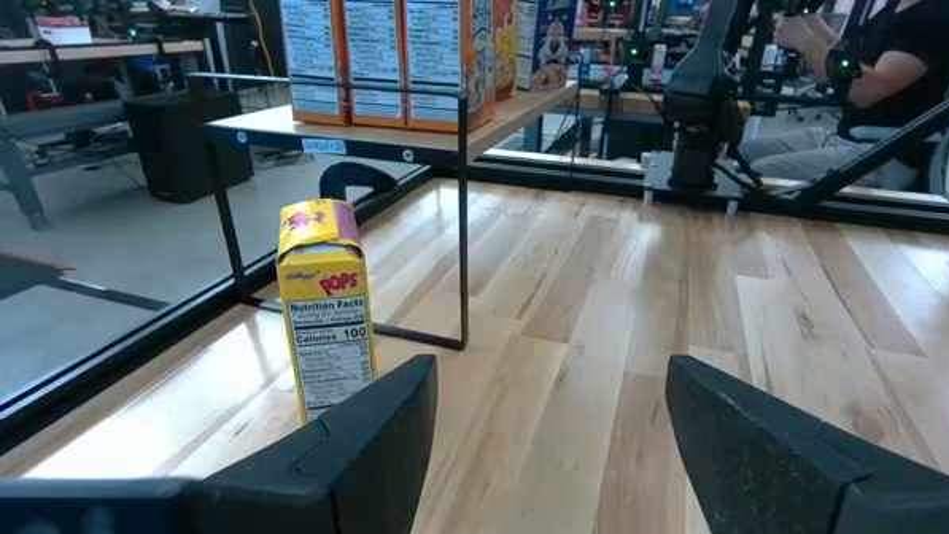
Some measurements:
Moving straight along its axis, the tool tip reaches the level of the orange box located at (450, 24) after 26 cm.
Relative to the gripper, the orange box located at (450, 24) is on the left.
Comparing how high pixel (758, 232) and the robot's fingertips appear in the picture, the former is higher.
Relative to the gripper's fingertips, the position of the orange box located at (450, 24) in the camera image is higher.
